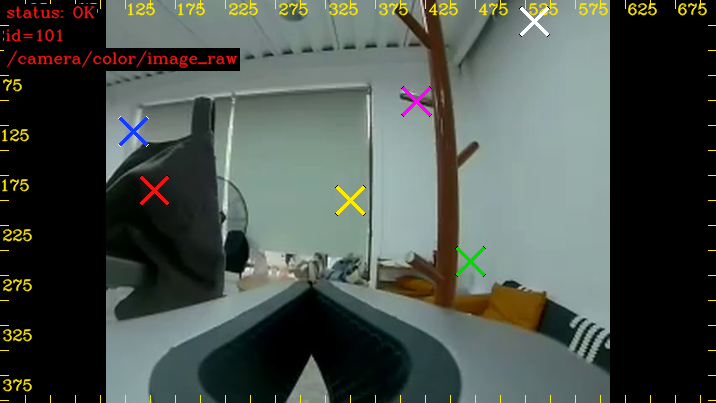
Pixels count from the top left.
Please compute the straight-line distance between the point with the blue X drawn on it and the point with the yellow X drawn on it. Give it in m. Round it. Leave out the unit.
3.3
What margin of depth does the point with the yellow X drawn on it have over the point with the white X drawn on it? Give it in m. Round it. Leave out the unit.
1.4
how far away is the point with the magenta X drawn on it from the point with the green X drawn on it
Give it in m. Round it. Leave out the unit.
2.4
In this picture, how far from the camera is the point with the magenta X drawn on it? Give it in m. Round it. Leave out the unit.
0.4
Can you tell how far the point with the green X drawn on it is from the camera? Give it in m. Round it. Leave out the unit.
2.5
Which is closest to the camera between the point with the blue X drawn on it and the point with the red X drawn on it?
point with the red X drawn on it
